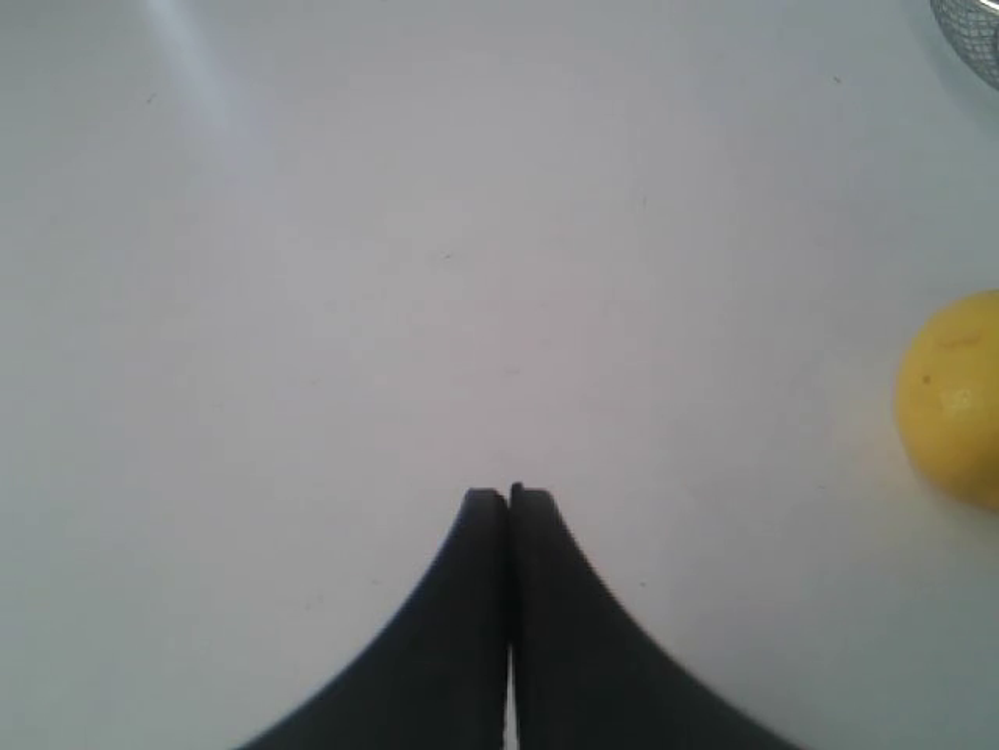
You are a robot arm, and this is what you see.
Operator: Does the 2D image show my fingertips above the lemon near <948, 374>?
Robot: no
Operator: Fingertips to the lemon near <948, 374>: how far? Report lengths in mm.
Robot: 141
